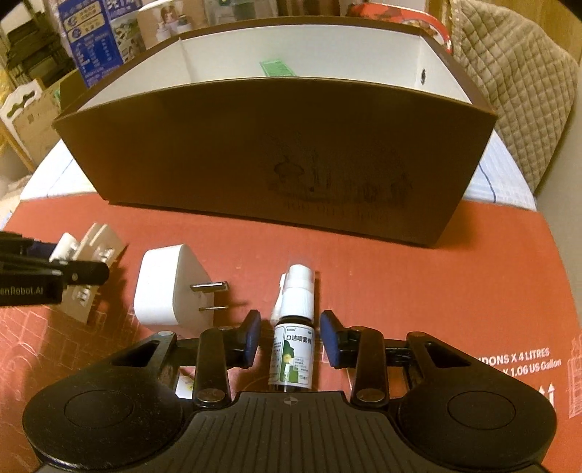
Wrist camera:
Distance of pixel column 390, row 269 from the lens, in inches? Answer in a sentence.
Looking through the camera, pixel column 390, row 269 is about 7 in away.
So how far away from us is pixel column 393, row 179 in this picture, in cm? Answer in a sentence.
The estimated depth of pixel column 393, row 179 from the camera is 15 cm.
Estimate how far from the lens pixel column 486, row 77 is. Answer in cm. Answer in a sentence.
From the lens, pixel column 486, row 77 is about 37 cm away.
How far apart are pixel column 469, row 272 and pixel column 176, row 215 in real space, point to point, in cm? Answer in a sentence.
The Euclidean distance from pixel column 469, row 272 to pixel column 176, row 215 measures 26 cm.
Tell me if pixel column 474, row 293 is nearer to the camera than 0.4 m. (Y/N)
Y
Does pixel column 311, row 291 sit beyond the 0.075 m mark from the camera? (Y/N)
Y
